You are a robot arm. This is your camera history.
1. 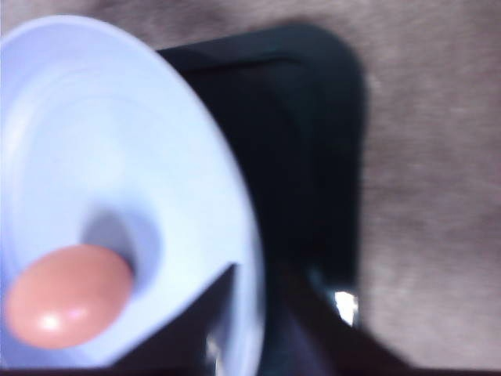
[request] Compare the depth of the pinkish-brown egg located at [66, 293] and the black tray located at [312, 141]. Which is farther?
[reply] the pinkish-brown egg
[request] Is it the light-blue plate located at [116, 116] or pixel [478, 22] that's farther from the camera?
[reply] the light-blue plate located at [116, 116]
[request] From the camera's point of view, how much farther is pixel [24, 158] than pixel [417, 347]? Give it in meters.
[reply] 0.07 meters
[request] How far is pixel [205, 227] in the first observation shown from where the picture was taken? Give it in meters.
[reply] 0.14 meters
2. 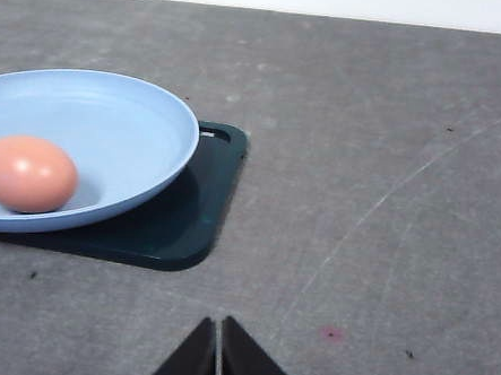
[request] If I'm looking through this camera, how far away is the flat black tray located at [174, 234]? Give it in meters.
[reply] 0.30 meters
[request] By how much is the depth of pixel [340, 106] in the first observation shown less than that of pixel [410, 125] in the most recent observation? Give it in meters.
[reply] 0.34 meters
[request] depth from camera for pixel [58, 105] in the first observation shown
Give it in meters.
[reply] 0.17 meters
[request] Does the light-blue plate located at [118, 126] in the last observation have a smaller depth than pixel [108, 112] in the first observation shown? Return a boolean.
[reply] false
